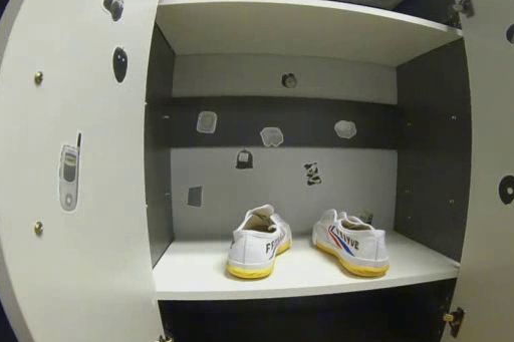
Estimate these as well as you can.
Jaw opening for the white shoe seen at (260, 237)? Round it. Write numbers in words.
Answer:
seven centimetres
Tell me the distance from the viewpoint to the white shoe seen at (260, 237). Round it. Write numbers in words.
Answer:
forty-four centimetres
